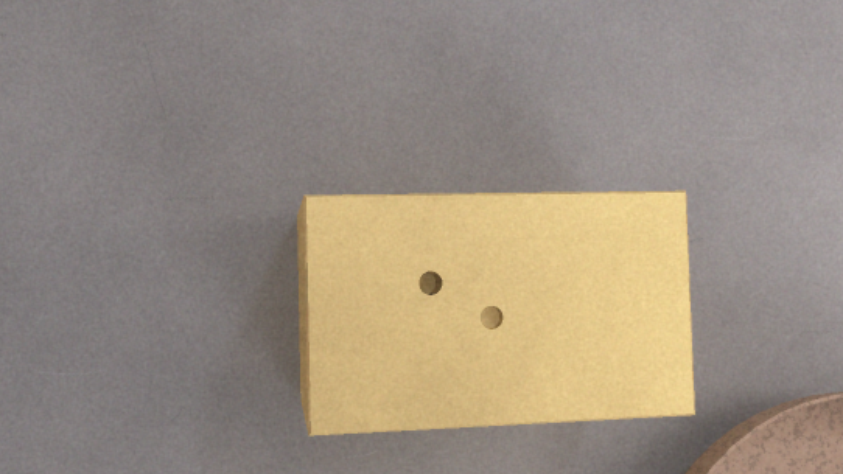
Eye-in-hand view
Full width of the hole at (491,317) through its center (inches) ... 0.2 inches
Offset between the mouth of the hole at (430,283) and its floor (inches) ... 0.4 inches
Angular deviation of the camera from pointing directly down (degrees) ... 9 degrees
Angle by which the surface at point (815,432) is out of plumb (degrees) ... 90 degrees
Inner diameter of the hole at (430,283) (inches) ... 0.2 inches
